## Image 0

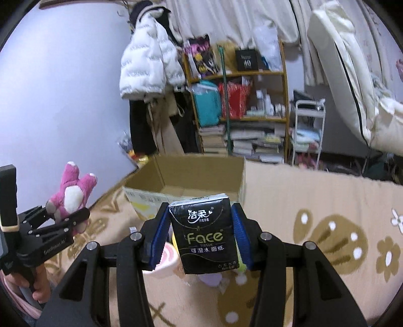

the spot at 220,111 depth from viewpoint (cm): 107
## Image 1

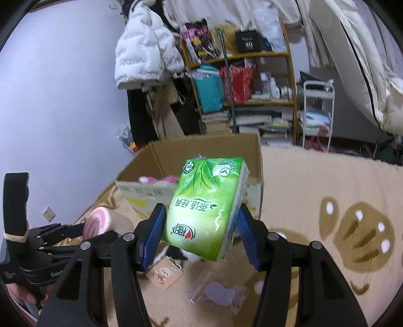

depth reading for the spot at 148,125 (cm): 107
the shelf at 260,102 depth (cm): 89
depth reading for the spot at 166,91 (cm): 104
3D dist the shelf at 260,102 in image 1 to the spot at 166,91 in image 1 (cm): 67
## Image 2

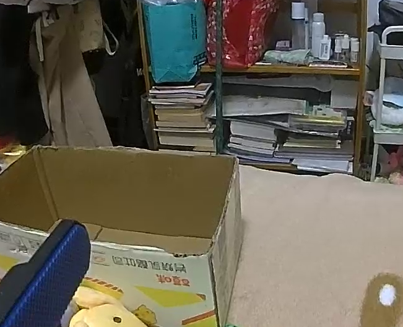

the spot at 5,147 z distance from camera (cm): 119
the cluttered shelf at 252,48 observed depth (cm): 109
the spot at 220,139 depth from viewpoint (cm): 120
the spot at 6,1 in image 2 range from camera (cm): 86
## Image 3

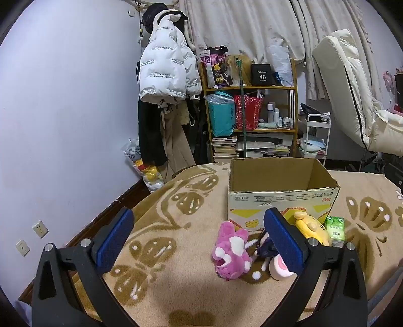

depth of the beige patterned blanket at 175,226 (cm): 37
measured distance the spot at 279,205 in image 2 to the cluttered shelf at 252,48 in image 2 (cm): 71
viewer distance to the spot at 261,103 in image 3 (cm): 102
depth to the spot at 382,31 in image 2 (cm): 82
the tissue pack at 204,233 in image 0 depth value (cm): 10
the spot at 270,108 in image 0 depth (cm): 98
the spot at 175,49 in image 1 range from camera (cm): 78
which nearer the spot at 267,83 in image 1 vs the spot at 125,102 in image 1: spot at 267,83 in image 1
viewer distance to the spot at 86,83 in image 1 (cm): 82
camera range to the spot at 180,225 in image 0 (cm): 10
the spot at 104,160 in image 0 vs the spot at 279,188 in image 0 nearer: spot at 279,188 in image 0
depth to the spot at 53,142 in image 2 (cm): 127
